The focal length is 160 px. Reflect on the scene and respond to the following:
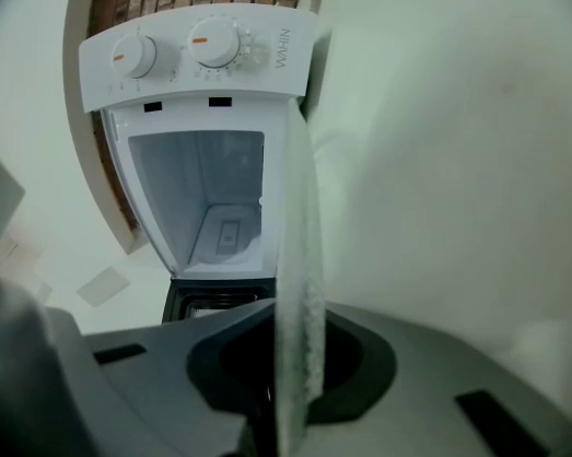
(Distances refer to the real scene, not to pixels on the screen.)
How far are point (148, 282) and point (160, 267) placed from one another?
0.539ft

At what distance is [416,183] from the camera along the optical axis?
0.191 ft

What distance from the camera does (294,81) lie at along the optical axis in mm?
112

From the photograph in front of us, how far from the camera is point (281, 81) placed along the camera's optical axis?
11.1cm

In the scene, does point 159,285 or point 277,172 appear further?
point 159,285

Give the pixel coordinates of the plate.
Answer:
[299,257]

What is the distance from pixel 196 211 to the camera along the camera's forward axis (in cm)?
41.6

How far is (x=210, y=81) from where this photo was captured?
0.337 ft

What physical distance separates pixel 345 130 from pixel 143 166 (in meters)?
0.257

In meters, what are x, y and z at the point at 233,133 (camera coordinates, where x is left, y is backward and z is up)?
(0.144, -0.394, 0.253)

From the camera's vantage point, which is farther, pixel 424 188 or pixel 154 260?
pixel 154 260

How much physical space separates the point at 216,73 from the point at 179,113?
69mm

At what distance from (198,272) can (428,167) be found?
393mm

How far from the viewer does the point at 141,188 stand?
0.186 m

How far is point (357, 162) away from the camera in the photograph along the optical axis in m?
0.098

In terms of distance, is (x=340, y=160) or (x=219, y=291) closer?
(x=340, y=160)

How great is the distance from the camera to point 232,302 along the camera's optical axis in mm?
322

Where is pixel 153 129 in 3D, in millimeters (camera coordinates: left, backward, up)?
(155, -142, 111)
